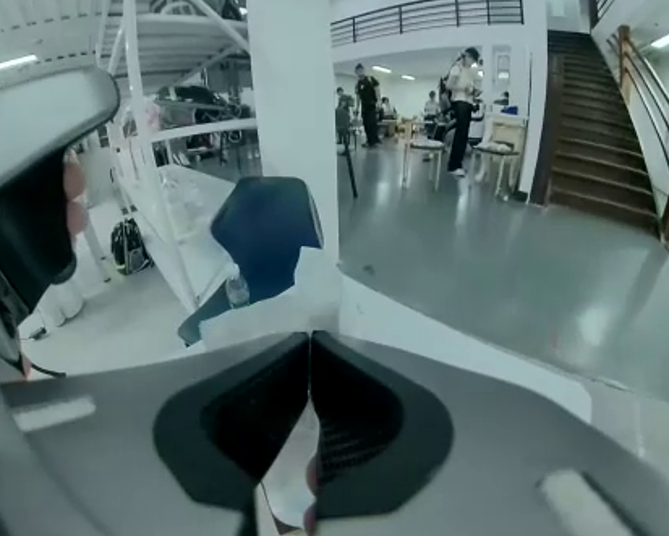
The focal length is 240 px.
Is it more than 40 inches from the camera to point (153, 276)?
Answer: Yes
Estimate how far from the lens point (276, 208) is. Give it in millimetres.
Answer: 819
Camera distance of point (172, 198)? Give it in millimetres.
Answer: 855
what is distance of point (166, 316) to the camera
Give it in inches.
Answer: 55.3
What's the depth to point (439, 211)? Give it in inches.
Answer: 79.2
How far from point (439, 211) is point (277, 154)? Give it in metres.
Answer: 1.594
